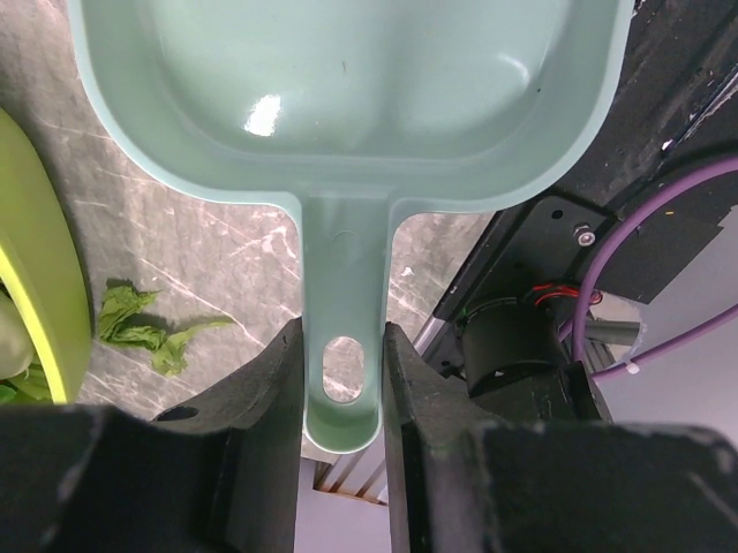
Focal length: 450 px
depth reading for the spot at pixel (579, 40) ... 5 inches.
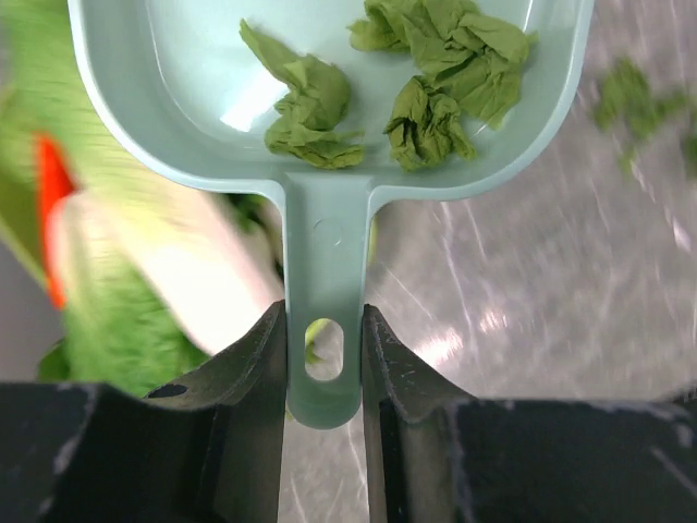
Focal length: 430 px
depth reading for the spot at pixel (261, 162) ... 6 inches.
